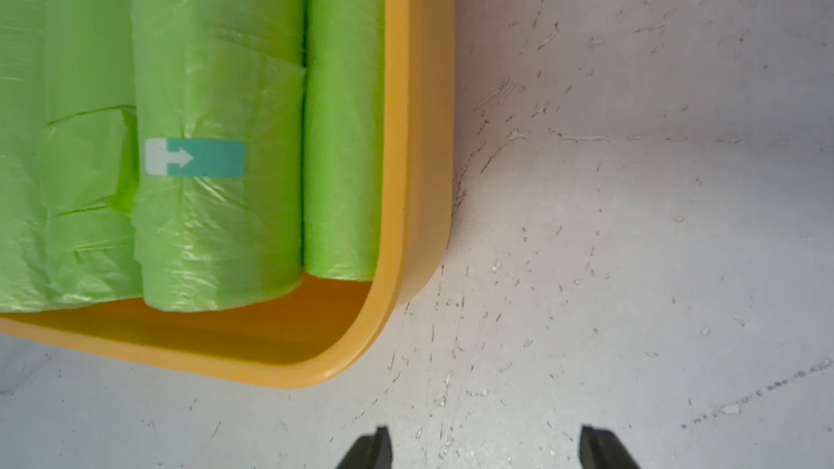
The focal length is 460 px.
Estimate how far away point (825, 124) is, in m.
0.155
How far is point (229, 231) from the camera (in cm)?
13.8
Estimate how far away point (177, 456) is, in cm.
27.8
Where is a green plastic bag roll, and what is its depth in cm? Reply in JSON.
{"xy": [217, 11], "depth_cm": 13.2}
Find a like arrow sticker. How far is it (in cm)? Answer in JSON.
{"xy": [194, 158], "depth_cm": 13.2}
